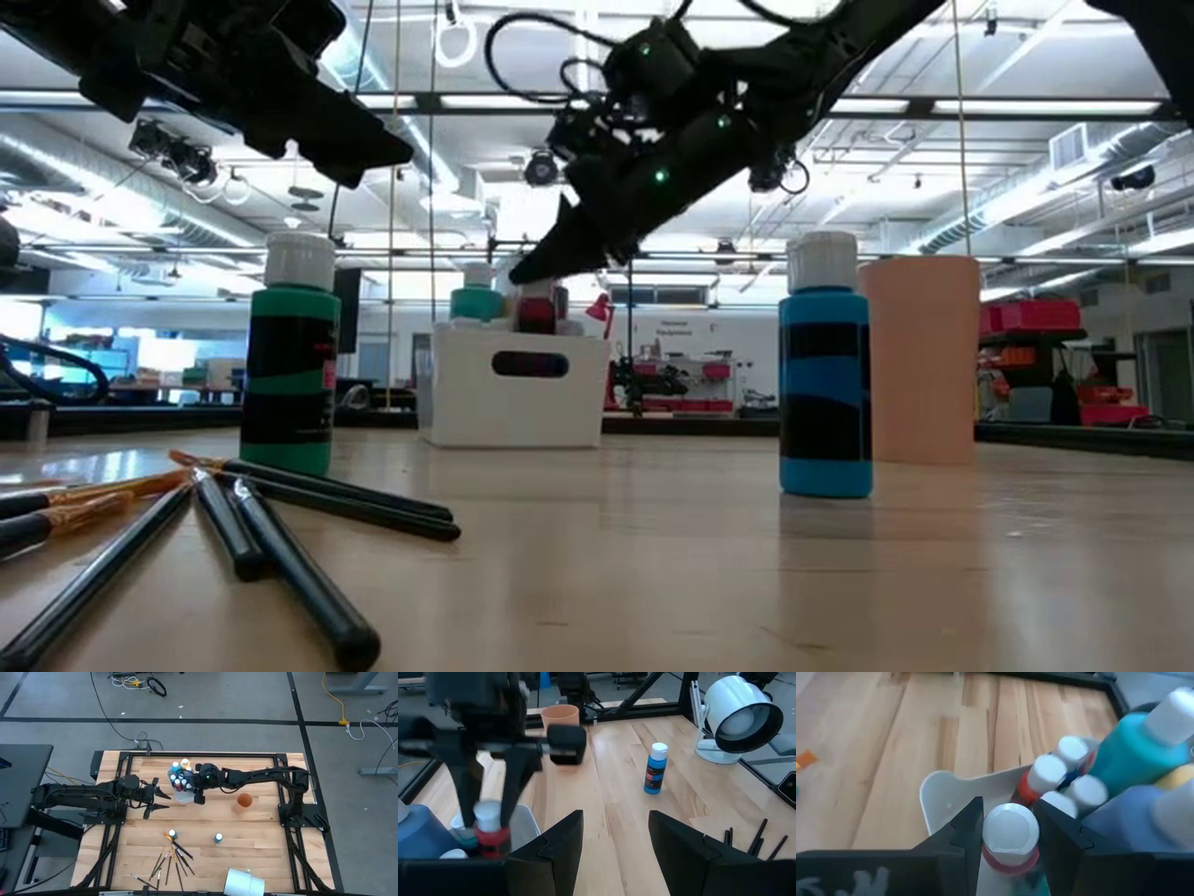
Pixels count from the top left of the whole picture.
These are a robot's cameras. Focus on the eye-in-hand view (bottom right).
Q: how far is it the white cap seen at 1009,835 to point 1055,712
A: 333 mm
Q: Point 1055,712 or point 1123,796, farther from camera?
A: Point 1055,712
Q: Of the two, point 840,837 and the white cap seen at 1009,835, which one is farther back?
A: Point 840,837
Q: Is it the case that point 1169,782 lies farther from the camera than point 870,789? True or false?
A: False
